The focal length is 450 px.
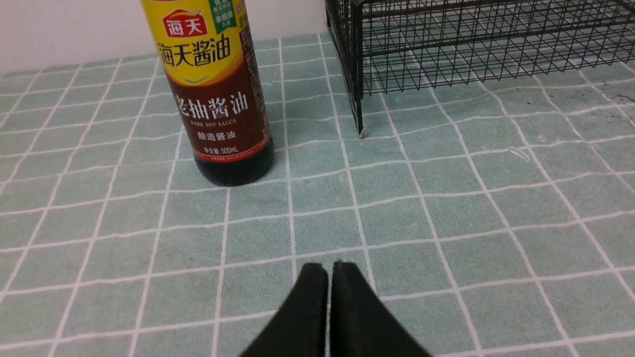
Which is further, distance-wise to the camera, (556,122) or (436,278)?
(556,122)

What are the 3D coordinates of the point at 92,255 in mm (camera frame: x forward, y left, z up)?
(298, 150, -47)

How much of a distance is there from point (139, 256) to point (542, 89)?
1.188ft

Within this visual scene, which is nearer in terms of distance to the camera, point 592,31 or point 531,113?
point 531,113

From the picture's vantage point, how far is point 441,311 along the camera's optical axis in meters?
0.246

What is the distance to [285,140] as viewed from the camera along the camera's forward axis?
38.0cm

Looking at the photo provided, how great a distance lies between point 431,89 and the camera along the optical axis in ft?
1.391

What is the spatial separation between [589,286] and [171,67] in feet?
0.879

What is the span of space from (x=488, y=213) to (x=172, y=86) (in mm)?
220

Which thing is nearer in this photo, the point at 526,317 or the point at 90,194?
the point at 526,317

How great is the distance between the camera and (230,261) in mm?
285

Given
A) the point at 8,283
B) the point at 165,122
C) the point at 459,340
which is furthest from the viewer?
the point at 165,122

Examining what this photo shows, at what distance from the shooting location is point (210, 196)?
13.13 inches

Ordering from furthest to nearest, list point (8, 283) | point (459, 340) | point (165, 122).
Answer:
point (165, 122)
point (8, 283)
point (459, 340)

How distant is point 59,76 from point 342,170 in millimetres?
364

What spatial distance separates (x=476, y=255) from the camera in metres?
0.272

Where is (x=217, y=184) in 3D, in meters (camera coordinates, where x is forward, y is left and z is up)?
(0.342, 0.078, 0.000)

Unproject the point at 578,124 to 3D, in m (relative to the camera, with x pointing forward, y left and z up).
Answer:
(0.362, -0.209, 0.048)

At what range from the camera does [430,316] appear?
24.4 cm

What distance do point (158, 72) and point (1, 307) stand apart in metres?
0.297

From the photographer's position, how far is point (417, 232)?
290 millimetres

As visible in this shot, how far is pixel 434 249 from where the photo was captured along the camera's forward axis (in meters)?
0.278

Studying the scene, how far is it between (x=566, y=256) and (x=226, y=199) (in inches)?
8.88
